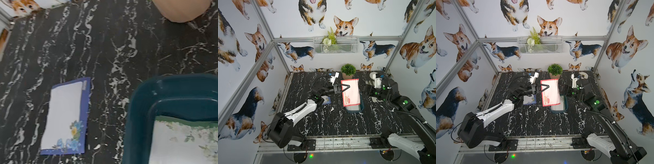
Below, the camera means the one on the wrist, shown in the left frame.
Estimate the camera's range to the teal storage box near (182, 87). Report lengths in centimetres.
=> 38.8 cm
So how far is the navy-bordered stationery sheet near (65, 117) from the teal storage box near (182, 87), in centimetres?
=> 27.5 cm
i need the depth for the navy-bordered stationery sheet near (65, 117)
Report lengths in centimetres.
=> 53.5 cm
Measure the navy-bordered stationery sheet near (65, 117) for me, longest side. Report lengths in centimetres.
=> 16.4 cm
